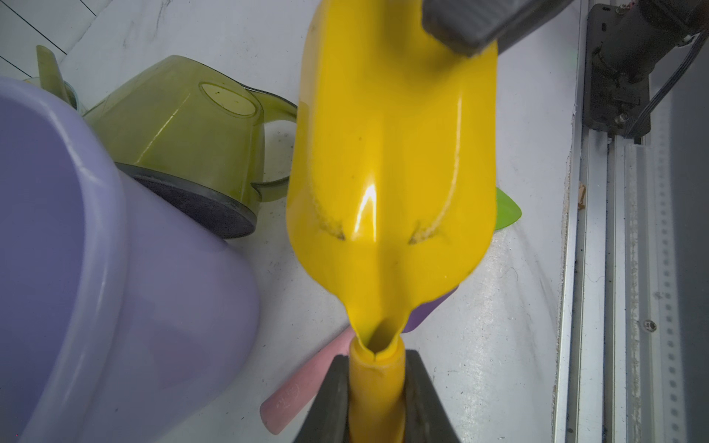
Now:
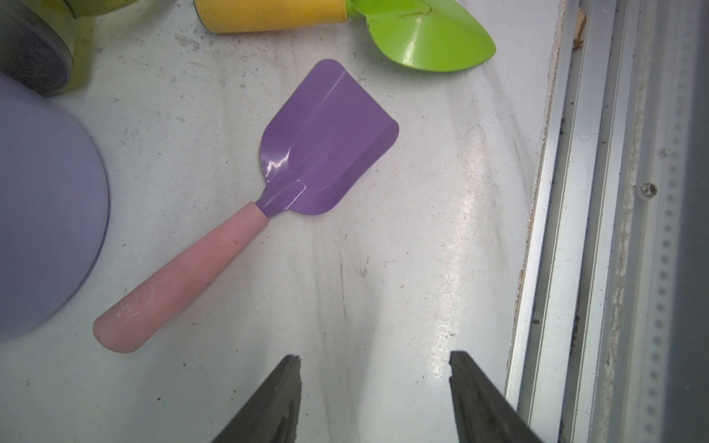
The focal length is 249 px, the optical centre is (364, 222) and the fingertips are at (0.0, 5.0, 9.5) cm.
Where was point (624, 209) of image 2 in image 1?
[633, 340]
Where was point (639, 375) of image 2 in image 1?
out of view
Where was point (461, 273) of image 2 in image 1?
[507, 384]
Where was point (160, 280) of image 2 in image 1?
[302, 381]
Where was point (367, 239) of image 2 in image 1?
[434, 351]
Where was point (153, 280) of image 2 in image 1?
[298, 380]
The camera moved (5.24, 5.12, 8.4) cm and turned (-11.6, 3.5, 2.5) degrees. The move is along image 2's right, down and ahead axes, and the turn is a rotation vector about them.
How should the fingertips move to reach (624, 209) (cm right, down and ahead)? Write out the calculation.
In image 1: (633, 340)
Lens distortion: small, but non-square pixels can throw off triangulation
Depth by eye ≈ 18.2 cm
Right of the camera = (x − centre x) × depth / focal length = (624 − 364) × 18.2 / 249 = 19.0 cm
Down from the camera = (y − centre y) × depth / focal length = (209 − 222) × 18.2 / 249 = -1.0 cm
Offset = (right, down, depth) − fingertips = (19.0, -1.0, 18.2) − (0.0, 5.0, 9.5) = (19.0, -6.0, 8.7) cm
Between the fingers? no
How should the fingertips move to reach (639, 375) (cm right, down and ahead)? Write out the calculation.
In image 1: out of view, so can't triangulate
Depth by eye ≈ 17.1 cm
Right of the camera ≈ 19.0 cm
Down from the camera ≈ 9.9 cm
Offset = (right, down, depth) − fingertips = (19.0, 9.9, 17.1) − (0.0, 5.0, 9.5) = (19.0, 4.9, 7.6) cm
Between the fingers? no
